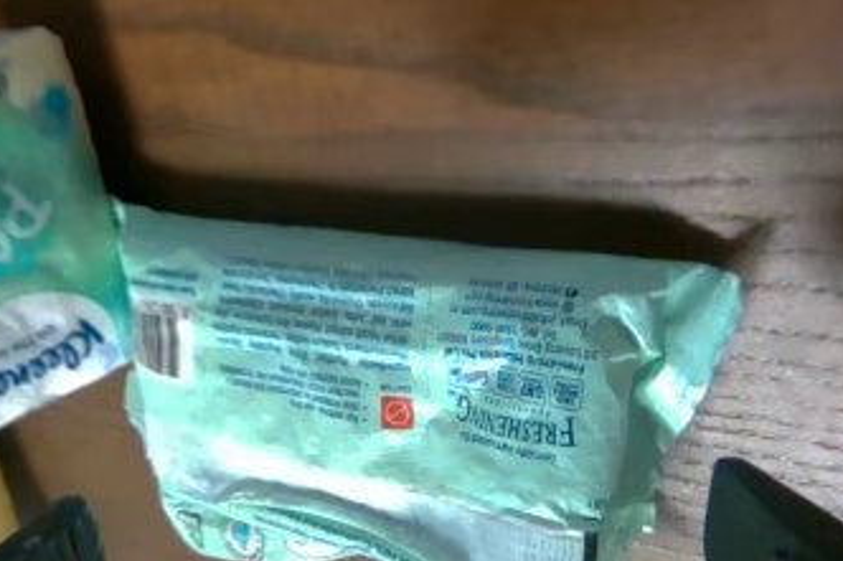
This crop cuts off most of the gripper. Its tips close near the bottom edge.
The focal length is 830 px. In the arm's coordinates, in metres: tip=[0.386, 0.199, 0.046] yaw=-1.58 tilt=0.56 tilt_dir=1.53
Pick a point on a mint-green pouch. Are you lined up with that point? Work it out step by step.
Mint-green pouch: pixel (415, 402)
Spot straight below the gripper: (492, 420)
Error right in the image: about -0.014 m
Error up in the image: about -0.003 m
Image right, in the arm's axes = (cos(yaw), sin(yaw)) = (cos(-1.58), sin(-1.58)) = (-0.009, -1.000)
Image up, in the arm's axes = (-sin(yaw), cos(yaw)) = (1.000, -0.009)
Move = error right * image right + error up * image up = -0.014 * (-0.009, -1.000) + (-0.003) * (1.000, -0.009) = (-0.003, 0.014) m
Goal = tip + move = (0.386, 0.199) + (-0.003, 0.014) = (0.383, 0.213) m
Distance to move = sqrt((-0.003)^2 + 0.014^2) = 0.014 m
Lined up (within 0.02 m)? 0.014 < 0.02, so yes
